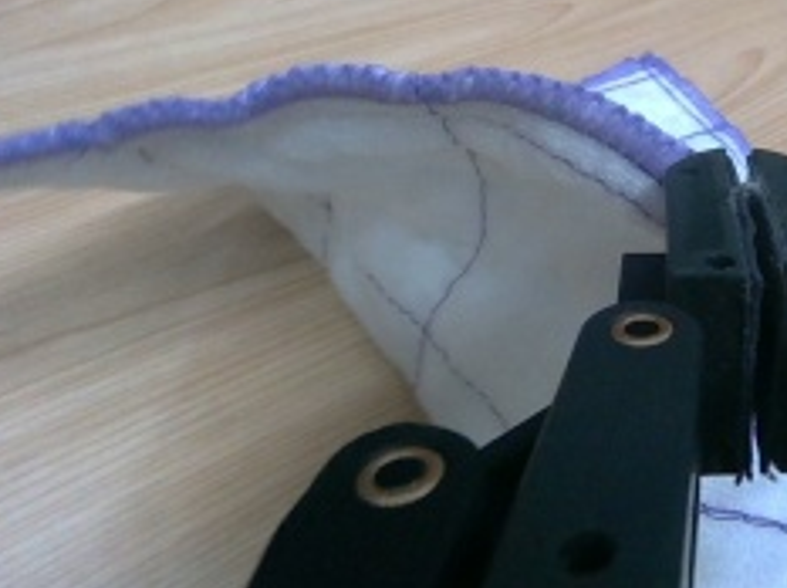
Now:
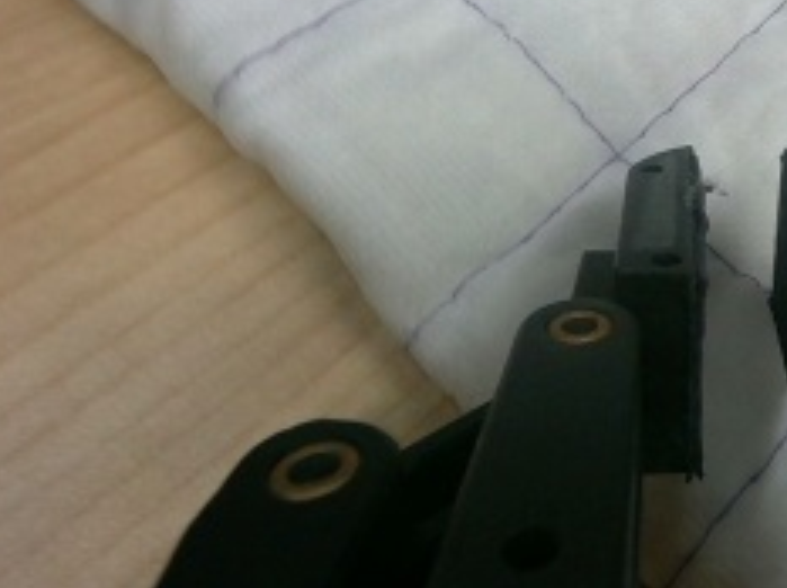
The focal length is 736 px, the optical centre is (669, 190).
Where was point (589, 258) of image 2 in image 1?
on the gripper
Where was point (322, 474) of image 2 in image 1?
on the gripper
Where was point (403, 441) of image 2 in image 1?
on the gripper
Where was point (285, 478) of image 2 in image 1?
on the gripper
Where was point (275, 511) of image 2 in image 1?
on the gripper
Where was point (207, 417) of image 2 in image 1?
out of view
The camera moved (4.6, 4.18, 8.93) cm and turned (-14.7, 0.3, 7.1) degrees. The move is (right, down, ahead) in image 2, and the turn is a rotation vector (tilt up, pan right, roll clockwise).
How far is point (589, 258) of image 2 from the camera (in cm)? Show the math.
In image 1: it moves with the camera, so can't triangulate
Depth ≈ 8.7 cm
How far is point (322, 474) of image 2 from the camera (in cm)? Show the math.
In image 1: it moves with the camera, so can't triangulate
Depth ≈ 5.8 cm
